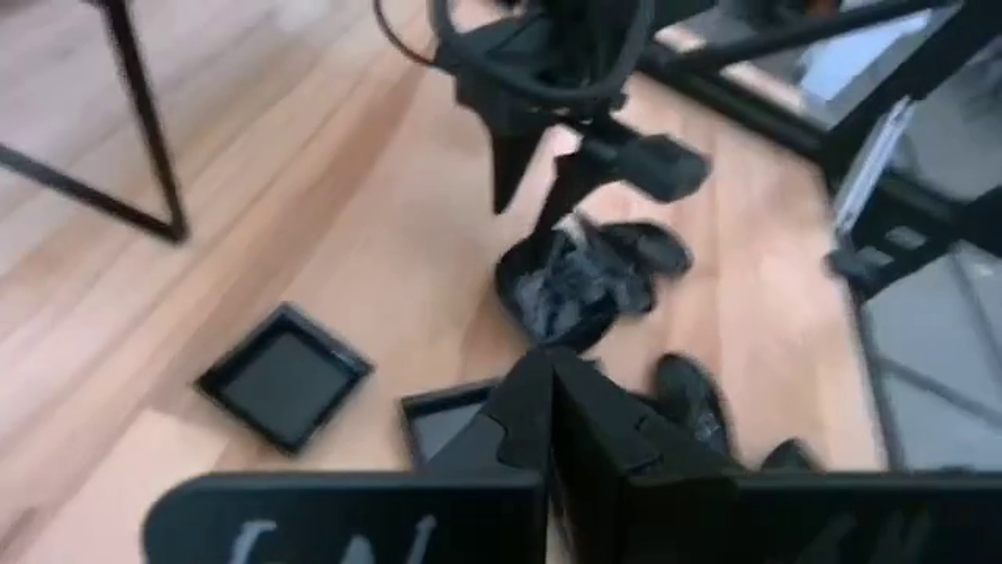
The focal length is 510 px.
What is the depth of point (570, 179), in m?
0.29
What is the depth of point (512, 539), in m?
0.04
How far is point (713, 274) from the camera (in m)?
0.44
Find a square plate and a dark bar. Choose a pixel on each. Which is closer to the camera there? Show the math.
Square plate: at (290, 373), depth ≈ 26.4 cm
Dark bar: at (127, 57), depth ≈ 19.8 cm
Comparison: 19.8 < 26.4
Closer: dark bar
